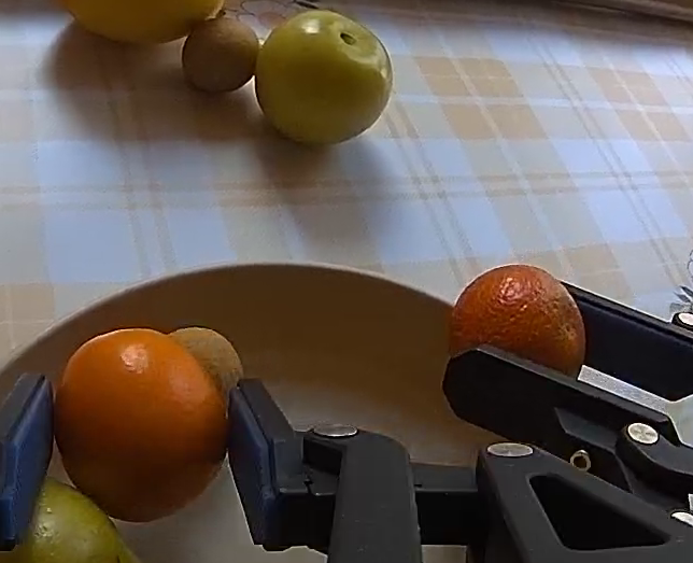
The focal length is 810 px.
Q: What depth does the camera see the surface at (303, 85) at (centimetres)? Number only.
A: 26.0
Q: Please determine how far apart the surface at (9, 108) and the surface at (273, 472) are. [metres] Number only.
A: 0.190
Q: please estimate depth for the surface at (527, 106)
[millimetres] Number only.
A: 348
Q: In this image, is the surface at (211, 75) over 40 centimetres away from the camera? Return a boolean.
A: False
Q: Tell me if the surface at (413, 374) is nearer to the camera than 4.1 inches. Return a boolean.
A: False
